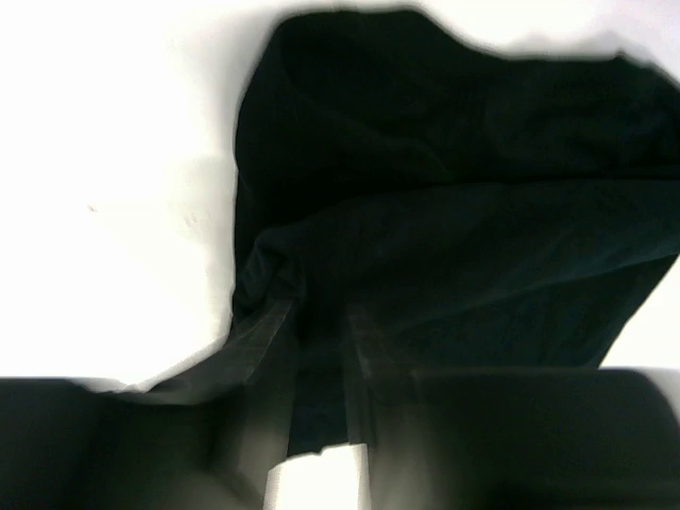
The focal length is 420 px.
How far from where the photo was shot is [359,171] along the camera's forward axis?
0.649 ft

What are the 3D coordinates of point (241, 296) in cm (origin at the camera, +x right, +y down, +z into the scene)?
(-4.7, 1.8, 20.9)

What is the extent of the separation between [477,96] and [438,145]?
0.029 metres

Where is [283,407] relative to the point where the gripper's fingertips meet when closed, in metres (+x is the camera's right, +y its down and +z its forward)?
(-0.011, 0.028, -0.022)

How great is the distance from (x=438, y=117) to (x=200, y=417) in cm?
18.5

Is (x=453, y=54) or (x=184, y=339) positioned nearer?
(x=453, y=54)

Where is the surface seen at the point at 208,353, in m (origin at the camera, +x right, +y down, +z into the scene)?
(-0.071, 0.051, 0.233)

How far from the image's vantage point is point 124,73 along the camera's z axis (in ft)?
0.504

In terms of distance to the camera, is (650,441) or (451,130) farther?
(451,130)

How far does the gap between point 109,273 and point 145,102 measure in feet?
0.262

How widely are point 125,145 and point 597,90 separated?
23.7 cm

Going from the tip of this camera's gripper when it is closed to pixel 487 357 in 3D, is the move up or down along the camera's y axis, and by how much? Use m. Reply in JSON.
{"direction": "down", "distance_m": 0.045}

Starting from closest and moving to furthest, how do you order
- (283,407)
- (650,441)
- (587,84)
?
(650,441) < (283,407) < (587,84)

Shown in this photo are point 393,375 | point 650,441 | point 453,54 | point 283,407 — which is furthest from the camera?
point 453,54

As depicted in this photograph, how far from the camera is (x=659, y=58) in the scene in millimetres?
234

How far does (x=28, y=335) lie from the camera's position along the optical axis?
0.192m

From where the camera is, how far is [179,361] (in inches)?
9.04

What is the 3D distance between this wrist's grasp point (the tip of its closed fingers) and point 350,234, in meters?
0.058

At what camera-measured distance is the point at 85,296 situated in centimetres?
19.3

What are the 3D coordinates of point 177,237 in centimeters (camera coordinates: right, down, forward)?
(-7.3, -1.1, 19.3)

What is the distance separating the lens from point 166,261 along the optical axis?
0.197 m

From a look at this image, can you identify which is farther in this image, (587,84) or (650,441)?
(587,84)

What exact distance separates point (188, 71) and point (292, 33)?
44 millimetres

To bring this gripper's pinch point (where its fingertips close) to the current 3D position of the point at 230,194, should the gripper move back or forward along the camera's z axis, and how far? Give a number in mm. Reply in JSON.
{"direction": "forward", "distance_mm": 42}

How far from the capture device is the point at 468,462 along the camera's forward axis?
0.031 m

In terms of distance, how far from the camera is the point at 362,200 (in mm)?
200

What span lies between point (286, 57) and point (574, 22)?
0.487 feet
